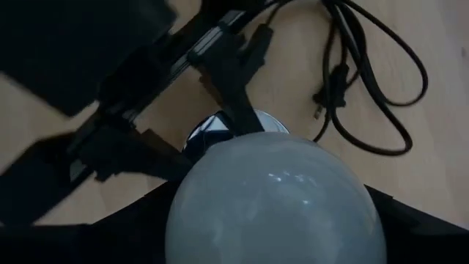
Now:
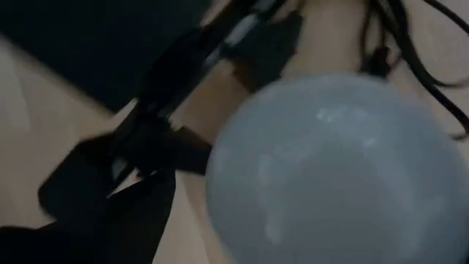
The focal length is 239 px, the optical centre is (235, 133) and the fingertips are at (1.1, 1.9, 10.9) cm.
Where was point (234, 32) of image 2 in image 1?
[201, 42]
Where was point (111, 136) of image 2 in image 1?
[71, 136]
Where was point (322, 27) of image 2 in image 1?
[289, 41]
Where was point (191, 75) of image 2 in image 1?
[156, 80]
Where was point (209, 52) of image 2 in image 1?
[175, 59]
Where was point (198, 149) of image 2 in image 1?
[161, 153]
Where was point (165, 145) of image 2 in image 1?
[128, 148]
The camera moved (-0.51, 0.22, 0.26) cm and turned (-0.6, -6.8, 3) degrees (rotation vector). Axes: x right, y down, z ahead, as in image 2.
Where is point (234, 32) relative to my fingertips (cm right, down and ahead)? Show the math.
Same point in image 1: (201, 42)
Lens distortion: small
Without the rotation = (201, 42) rotated by (0.6, 6.8, -3) degrees = (225, 41)
Shift in x = 225 - 234 = -9 px, too small to triangulate
Estimated depth ≈ 11.6 cm
Right of the camera = (x - centre x) × depth / focal length = (234 - 235) × 11.6 / 239 = 0.0 cm
Down from the camera = (y - centre y) × depth / focal length = (32 - 133) × 11.6 / 239 = -4.9 cm
From the fingertips = (right, down, depth) - fingertips = (0.0, -4.9, 11.6) - (1.1, 1.9, 10.9) = (-1.1, -6.8, 0.7) cm
Is that point where the fingertips would close? no
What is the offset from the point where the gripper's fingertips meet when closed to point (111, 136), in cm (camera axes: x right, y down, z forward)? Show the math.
Same point in image 1: (71, 136)
Lens distortion: small
Without the rotation = (71, 136) rotated by (0.6, 6.8, -3) degrees = (110, 141)
Shift in y = 141 - 136 = 5 px, too small to triangulate
Estimated depth ≈ 11.8 cm
Right of the camera = (x - centre x) × depth / focal length = (111 - 235) × 11.8 / 239 = -6.1 cm
Down from the camera = (y - centre y) × depth / focal length = (136 - 133) × 11.8 / 239 = 0.1 cm
From the fingertips = (right, down, depth) - fingertips = (-6.1, 0.1, 11.8) - (1.1, 1.9, 10.9) = (-7.2, -1.8, 0.9) cm
Is that point where the fingertips would close? no
